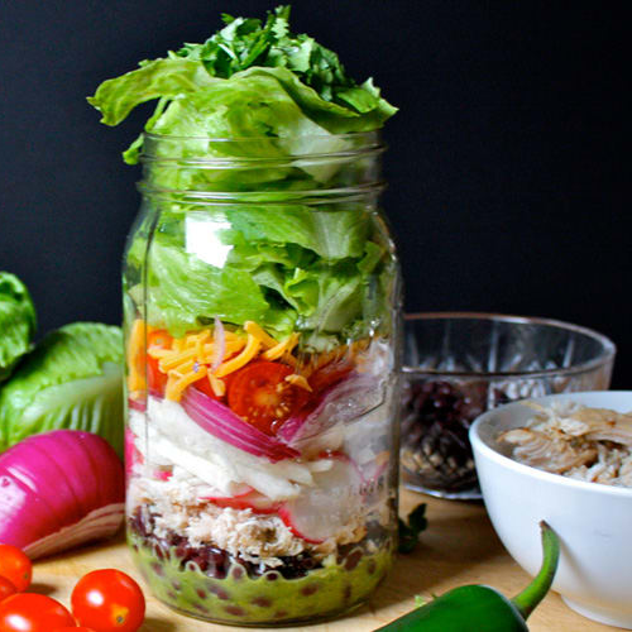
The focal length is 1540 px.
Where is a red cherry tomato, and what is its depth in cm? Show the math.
Position in the image: (264, 395)
Opposite edges: (230, 382), (301, 407)
Apparent size = sqrt((301 - 230)^2 + (407 - 382)^2) = 75 px
Real size: about 2.6 cm
Distance = focal length * real size / apparent size = 1540 * 2.6 / 75 = 53.4 cm
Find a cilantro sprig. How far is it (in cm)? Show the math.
Position in the image: (271, 53)
Opposite edges: (170, 53), (354, 81)
Apparent size = sqrt((354 - 170)^2 + (81 - 53)^2) = 186 px
Real size: about 6.4 cm
Distance = focal length * real size / apparent size = 1540 * 6.4 / 186 = 53.0 cm
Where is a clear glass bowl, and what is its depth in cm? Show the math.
Position in the image: (482, 383)
Opposite edges: (401, 439), (575, 325)
Apparent size = sqrt((575 - 401)^2 + (439 - 325)^2) = 208 px
Real size: about 9.1 cm
Distance = focal length * real size / apparent size = 1540 * 9.1 / 208 = 67.4 cm
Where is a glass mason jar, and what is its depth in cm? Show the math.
Position in the image: (263, 376)
Opposite edges: (259, 140), (263, 622)
Apparent size = sqrt((263 - 259)^2 + (622 - 140)^2) = 482 px
Real size: about 16.9 cm
Distance = focal length * real size / apparent size = 1540 * 16.9 / 482 = 54.0 cm
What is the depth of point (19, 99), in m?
0.780
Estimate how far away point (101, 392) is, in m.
0.693
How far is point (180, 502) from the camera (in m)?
0.547
